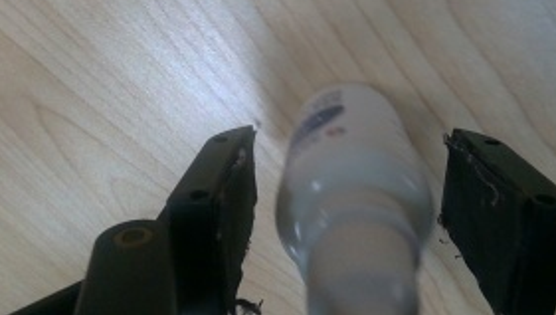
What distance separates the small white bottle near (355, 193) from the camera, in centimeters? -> 7.3cm
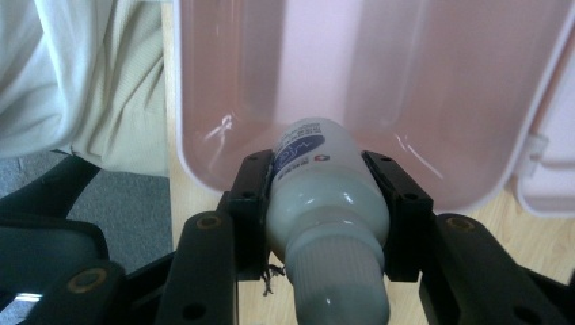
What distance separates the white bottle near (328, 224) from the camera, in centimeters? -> 6.6cm
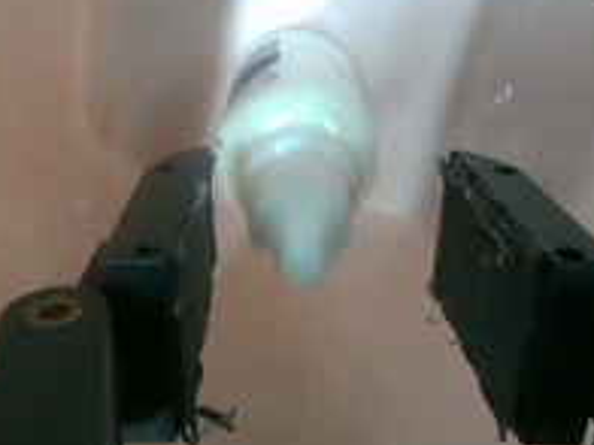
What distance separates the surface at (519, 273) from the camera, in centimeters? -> 7.9cm
